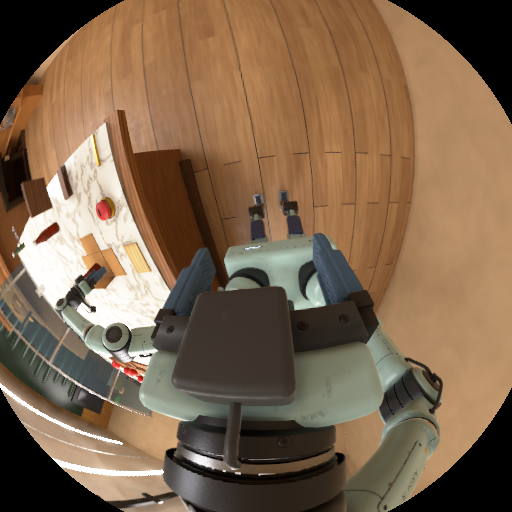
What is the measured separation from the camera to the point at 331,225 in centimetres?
141.4

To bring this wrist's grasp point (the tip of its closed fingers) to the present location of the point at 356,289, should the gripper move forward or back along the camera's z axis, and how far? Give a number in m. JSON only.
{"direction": "back", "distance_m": 0.074}

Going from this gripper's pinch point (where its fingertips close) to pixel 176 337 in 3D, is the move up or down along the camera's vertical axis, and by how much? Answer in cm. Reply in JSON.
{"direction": "down", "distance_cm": 4.0}

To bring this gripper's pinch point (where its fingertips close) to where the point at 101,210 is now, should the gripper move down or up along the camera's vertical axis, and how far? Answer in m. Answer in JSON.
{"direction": "up", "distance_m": 0.146}

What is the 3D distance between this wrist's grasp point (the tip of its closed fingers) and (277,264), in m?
0.404

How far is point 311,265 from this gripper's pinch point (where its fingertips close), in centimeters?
40.6

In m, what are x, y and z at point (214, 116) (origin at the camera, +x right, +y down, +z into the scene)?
(-0.302, -1.016, 0.952)

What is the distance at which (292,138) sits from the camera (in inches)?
40.92

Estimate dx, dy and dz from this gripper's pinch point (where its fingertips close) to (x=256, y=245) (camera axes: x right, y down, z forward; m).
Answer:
(-0.003, -0.034, 0.440)

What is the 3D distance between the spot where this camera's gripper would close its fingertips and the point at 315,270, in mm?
406

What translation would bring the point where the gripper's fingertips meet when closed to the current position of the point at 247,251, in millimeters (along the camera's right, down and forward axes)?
(-33, -12, 413)

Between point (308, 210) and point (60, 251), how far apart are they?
1.823 meters

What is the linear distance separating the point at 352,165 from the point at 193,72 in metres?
1.460

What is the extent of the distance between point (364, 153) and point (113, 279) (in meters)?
1.859

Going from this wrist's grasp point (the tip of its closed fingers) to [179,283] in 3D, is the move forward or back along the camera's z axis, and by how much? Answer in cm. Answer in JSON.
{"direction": "back", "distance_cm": 4.1}

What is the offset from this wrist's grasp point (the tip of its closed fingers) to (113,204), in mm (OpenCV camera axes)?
(-479, -169, 265)

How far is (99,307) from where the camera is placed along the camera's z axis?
80.7cm

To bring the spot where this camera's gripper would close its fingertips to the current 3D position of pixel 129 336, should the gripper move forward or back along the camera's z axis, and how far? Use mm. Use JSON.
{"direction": "forward", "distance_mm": 164}

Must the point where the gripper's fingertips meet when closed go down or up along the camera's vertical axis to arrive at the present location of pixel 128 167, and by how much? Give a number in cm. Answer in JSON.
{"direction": "up", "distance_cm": 26.4}

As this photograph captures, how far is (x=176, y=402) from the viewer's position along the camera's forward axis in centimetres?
4.1
